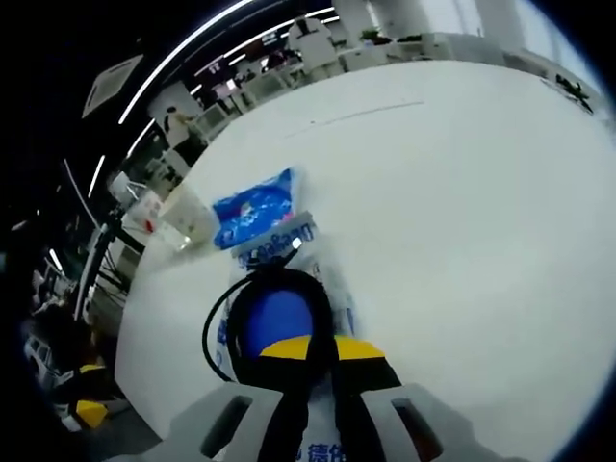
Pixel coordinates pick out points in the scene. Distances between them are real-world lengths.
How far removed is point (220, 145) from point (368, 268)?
70.2cm

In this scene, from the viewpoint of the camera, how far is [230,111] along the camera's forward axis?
7.488 feet

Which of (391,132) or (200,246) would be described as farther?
(200,246)

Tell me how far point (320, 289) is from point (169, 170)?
4340 millimetres

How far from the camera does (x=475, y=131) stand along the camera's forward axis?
19.7 centimetres

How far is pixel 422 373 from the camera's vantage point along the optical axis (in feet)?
0.33

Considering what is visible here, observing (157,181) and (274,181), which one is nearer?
(274,181)

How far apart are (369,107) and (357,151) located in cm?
17.6

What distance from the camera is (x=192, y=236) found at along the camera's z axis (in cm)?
26.5

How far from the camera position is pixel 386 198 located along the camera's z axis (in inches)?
7.61

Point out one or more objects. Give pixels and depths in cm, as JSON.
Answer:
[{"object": "black-rimmed blue disc", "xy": [274, 318], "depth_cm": 14.2}]

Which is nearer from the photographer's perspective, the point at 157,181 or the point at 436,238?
the point at 436,238

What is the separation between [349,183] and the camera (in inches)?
8.91

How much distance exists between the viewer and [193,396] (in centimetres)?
14.4

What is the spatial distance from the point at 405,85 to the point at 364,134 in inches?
11.56

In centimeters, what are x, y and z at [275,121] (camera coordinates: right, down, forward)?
(-11.9, -34.2, 50.3)

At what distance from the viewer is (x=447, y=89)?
0.30 m

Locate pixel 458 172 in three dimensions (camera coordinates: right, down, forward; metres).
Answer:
(0.152, -0.075, 0.174)
